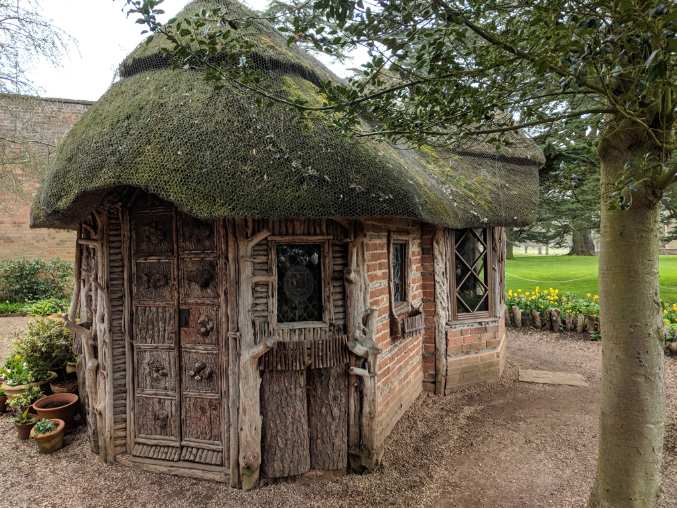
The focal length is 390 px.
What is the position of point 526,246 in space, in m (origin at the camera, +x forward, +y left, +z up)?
(37.66, -18.09, 0.77)

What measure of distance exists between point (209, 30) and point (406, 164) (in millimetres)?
2647

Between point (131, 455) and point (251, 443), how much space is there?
151 cm

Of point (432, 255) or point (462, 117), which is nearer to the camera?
point (462, 117)

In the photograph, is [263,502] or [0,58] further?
[0,58]

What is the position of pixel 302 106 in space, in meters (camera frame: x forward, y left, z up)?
(2.42, 0.22, 0.91)

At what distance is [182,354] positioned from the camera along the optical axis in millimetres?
4180

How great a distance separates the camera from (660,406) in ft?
9.12

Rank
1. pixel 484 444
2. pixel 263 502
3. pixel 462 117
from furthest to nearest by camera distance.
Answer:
pixel 484 444
pixel 263 502
pixel 462 117

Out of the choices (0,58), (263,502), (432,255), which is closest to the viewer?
(263,502)

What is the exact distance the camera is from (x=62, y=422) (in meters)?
4.69

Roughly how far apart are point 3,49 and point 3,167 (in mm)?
3154

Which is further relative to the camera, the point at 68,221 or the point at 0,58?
the point at 0,58

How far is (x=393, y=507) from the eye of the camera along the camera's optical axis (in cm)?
358

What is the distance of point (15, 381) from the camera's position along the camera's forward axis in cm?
548

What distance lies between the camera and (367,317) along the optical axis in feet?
14.0

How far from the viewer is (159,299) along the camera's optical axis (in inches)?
166

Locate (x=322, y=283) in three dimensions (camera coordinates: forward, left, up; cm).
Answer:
(404, 16, -30)

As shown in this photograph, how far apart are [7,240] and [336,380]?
43.1 feet

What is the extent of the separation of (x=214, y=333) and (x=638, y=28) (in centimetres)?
393

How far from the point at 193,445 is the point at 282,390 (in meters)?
1.16

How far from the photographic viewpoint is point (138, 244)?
4270 mm

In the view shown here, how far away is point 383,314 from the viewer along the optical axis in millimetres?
4770
